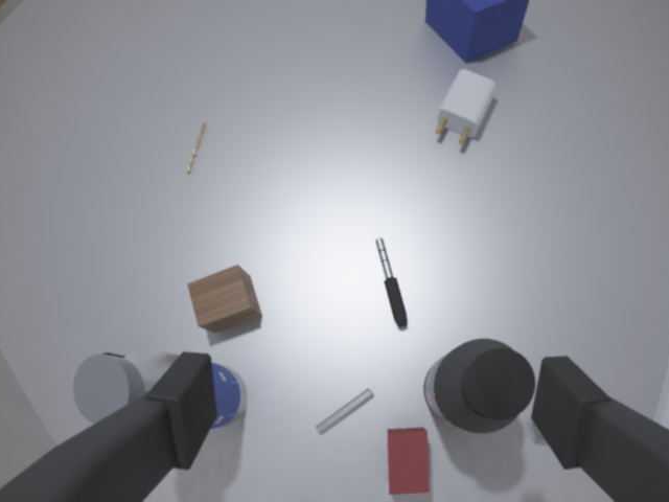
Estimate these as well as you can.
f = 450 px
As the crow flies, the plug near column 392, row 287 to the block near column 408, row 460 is 0.112 m.
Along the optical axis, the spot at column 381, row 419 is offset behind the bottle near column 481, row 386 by 0.109 m.
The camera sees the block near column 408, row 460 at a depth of 0.242 m.
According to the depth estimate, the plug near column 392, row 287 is 0.297 m from the camera.
